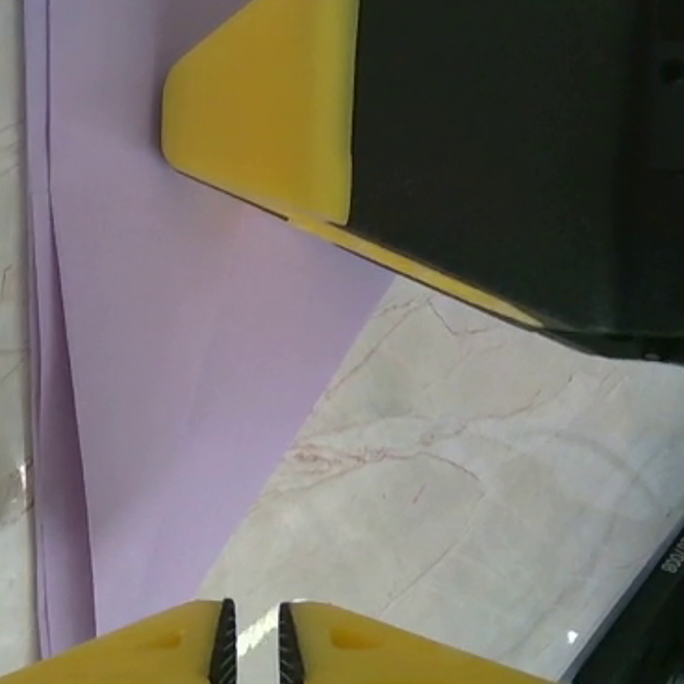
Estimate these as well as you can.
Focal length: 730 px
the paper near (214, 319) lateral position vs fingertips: 7 mm left
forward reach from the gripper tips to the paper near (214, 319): 53 mm
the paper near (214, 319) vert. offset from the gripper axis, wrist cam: 22 mm up
